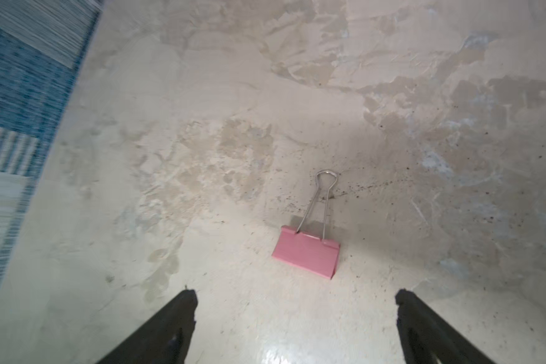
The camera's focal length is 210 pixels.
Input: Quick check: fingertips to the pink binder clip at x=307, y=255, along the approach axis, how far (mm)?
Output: 71
